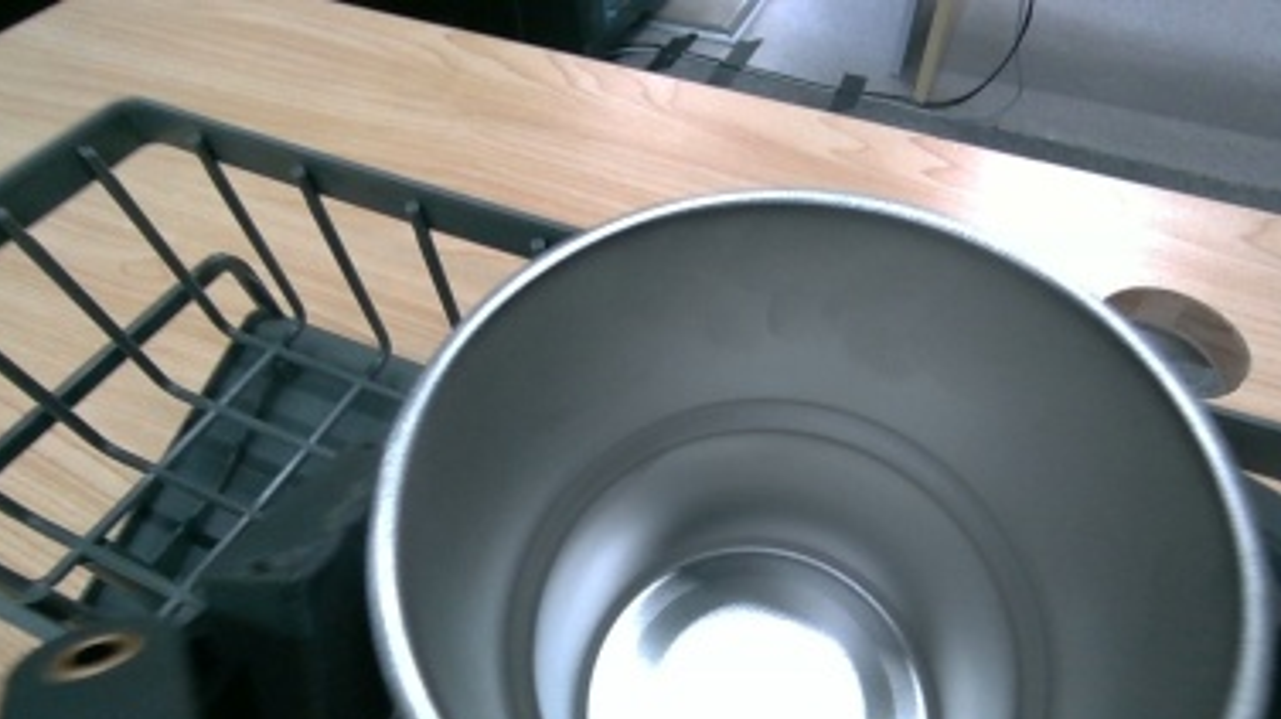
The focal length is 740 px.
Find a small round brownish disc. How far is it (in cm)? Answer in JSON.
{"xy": [1180, 335], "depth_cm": 26.7}
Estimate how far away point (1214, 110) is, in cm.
154.6
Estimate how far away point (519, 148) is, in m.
0.315
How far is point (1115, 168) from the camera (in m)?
1.438
